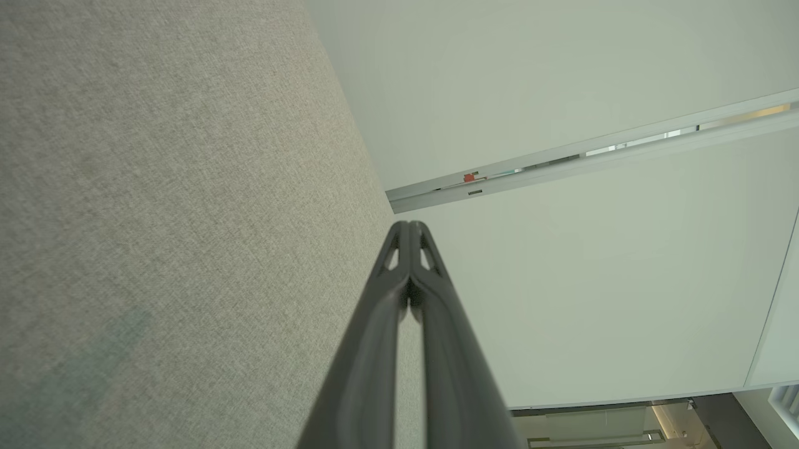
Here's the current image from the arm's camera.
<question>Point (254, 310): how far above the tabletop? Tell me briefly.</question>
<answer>It's 0.0 centimeters up.</answer>
